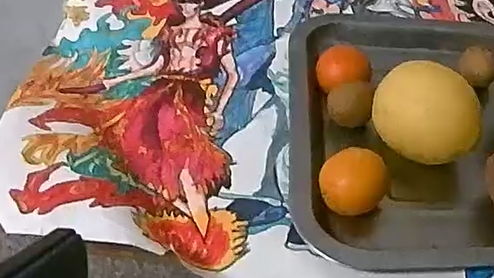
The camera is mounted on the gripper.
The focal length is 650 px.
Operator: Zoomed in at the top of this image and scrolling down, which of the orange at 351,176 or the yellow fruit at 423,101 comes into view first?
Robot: the yellow fruit
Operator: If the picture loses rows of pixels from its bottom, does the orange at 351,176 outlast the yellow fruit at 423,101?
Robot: no
